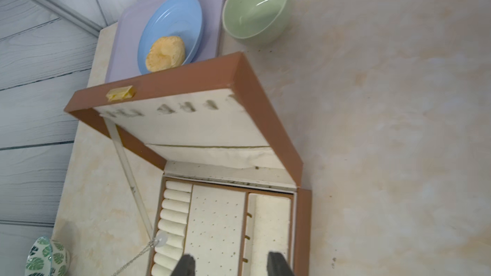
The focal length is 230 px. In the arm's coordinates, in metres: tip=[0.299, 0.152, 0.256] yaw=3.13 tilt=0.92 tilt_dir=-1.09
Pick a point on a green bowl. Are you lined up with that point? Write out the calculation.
Green bowl: at (257, 11)
Spot straight below the gripper: (333, 221)
Gap right in the picture ≈ -0.082 m
Gap up in the picture ≈ 0.317 m
Picture right, in the arm's axes = (cos(yaw), sin(yaw)) = (cos(3.13), sin(3.13)) = (-1.000, 0.012)
Picture up, in the arm's axes = (-sin(yaw), cos(yaw)) = (-0.012, -1.000)
Move = gap right * picture right + gap up * picture up = -0.082 * (-1.000, 0.012) + 0.317 * (-0.012, -1.000) = (0.078, -0.318) m
New position = tip + move = (0.299, 0.152) + (0.078, -0.318) = (0.377, -0.166) m
Distance to move = sqrt(0.078^2 + (-0.318)^2) = 0.327 m
Lined up (within 0.02 m)? 0.327 >= 0.02, so no
